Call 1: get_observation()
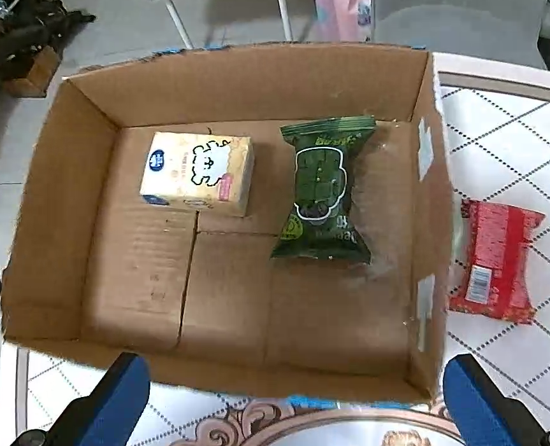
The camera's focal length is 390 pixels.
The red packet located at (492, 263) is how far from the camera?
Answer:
0.300 meters
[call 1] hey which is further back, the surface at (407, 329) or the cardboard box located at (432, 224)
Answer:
the surface at (407, 329)
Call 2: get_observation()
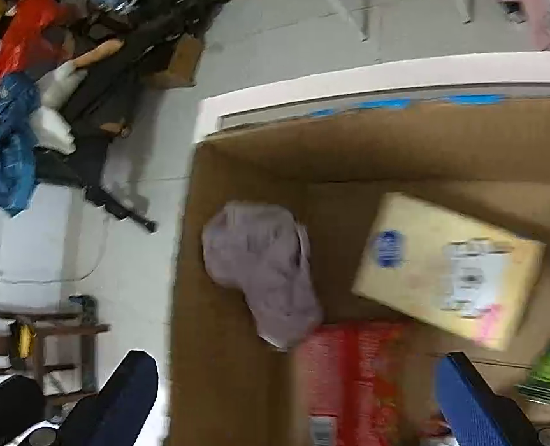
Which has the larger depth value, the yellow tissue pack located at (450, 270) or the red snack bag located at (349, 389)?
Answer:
the red snack bag
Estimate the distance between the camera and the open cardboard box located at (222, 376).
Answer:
0.261 meters
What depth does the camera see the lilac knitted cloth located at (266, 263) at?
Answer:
0.233 meters
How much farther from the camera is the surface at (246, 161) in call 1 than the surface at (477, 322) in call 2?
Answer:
0.159 meters
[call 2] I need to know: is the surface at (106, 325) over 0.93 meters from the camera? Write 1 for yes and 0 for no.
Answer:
1
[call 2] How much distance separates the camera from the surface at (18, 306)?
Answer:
1.807 meters
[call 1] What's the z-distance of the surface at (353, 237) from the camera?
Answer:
0.314 meters
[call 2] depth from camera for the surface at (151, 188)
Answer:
1.716 meters
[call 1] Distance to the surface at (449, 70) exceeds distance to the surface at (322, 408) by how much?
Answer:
0.064 meters
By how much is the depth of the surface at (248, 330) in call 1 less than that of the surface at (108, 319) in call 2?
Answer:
1.474 meters
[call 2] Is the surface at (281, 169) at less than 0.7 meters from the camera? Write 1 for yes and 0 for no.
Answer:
1
